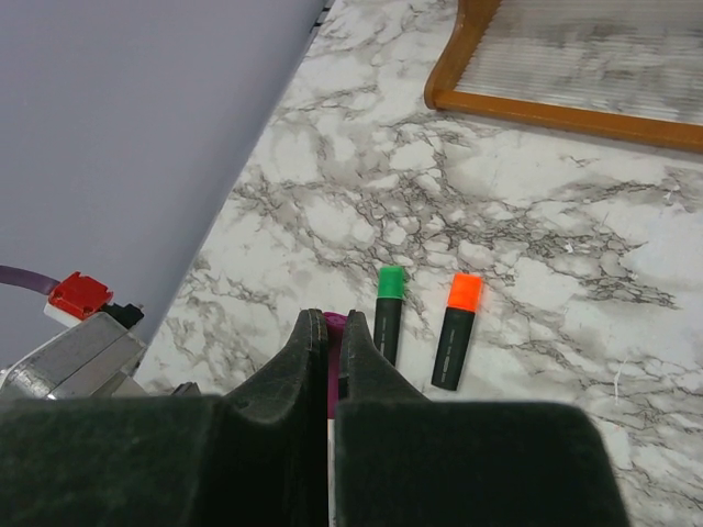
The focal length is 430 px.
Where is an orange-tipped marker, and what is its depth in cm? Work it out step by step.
Position in the image: (462, 304)
Edge pixels: (442, 388), (469, 275)
Size in the image = sqrt((469 - 442)**2 + (388 - 275)**2) = 116 px
True size ~ 10.6 cm
Depth = focal length * true size / size in the image = 430 * 10.6 / 116 = 39.3 cm
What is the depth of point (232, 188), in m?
0.67
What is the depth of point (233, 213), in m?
0.62
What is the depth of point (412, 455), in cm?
3.1
